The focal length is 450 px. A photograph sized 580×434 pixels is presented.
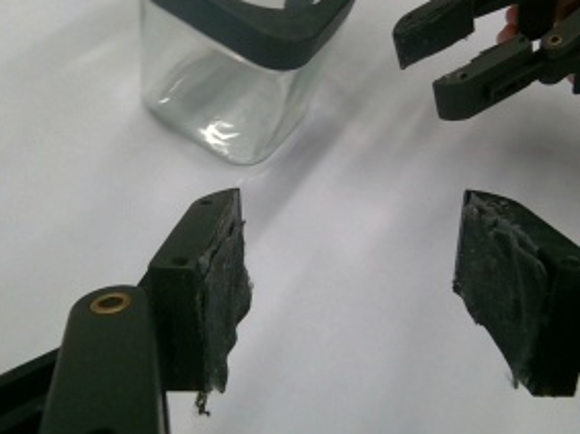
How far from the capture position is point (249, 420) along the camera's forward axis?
16.5 centimetres

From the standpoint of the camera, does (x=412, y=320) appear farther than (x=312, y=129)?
No

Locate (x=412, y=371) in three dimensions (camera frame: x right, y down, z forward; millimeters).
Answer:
(53, 67, 190)

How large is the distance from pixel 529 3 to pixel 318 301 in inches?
6.88

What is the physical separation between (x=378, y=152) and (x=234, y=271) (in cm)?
17.4

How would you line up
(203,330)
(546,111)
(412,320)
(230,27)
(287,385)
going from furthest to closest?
(546,111)
(412,320)
(287,385)
(230,27)
(203,330)

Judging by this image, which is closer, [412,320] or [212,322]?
[212,322]

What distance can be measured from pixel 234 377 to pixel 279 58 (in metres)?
0.12

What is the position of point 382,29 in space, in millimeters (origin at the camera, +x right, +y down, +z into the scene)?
(64, -130, 306)

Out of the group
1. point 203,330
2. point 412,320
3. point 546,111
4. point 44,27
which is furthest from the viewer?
point 546,111

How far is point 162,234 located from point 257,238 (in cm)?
4.1

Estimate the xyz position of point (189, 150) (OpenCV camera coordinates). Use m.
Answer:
(-0.048, -0.032, 0.217)

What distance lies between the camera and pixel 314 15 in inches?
6.33

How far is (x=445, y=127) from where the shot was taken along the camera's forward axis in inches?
10.79

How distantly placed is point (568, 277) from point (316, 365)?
0.424ft

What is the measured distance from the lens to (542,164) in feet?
0.92

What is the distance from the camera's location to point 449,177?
0.25m

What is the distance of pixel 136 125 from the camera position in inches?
8.49

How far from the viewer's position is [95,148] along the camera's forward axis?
20.4 cm

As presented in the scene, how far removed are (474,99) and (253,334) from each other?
0.13m

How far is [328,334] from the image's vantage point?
0.620 ft

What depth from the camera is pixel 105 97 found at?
0.22 m
